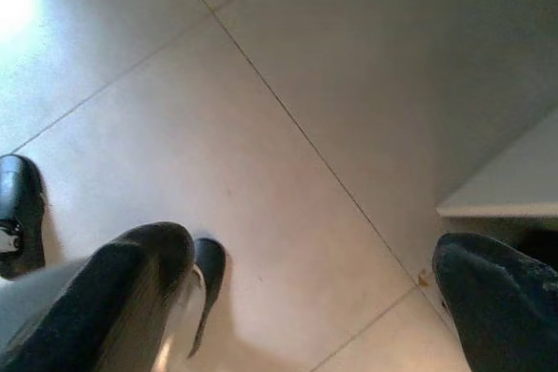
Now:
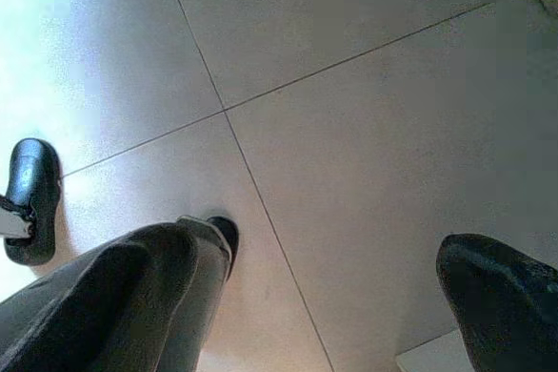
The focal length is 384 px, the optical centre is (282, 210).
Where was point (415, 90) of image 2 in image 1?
out of view
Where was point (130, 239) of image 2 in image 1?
on the gripper
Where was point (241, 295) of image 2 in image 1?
[271, 180]
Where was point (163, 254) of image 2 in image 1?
on the gripper
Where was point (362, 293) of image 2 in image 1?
[385, 151]
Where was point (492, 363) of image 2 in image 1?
on the gripper
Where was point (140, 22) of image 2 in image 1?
out of view
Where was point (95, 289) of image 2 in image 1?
on the gripper
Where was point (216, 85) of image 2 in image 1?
out of view
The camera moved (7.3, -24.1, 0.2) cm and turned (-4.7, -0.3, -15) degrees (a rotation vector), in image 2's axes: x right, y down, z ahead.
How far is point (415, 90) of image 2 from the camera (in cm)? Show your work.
Same point in image 1: out of view, so can't triangulate
Depth ≈ 60.9 cm
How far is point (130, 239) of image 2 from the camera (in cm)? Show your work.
Same point in image 1: it moves with the camera, so can't triangulate
Depth ≈ 7.8 cm
